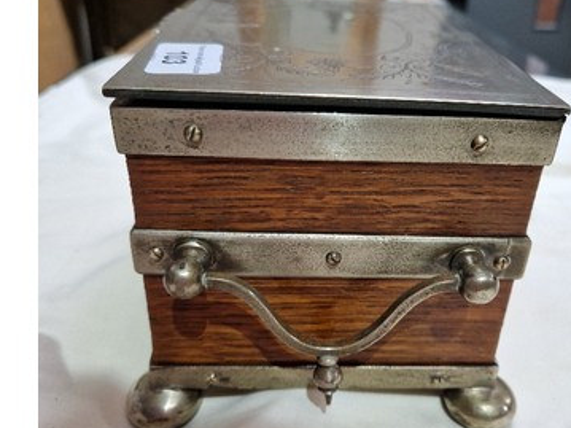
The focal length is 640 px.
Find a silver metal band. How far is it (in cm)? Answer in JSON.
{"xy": [331, 137], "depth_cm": 19.9}
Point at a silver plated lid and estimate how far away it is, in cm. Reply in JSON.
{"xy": [326, 59], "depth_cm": 23.7}
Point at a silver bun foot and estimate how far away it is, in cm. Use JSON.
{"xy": [481, 406], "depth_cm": 25.7}
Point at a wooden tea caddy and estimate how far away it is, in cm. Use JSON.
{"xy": [326, 198], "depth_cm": 21.1}
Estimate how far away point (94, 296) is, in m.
0.335
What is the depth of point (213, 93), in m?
0.192
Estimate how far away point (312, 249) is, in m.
0.217
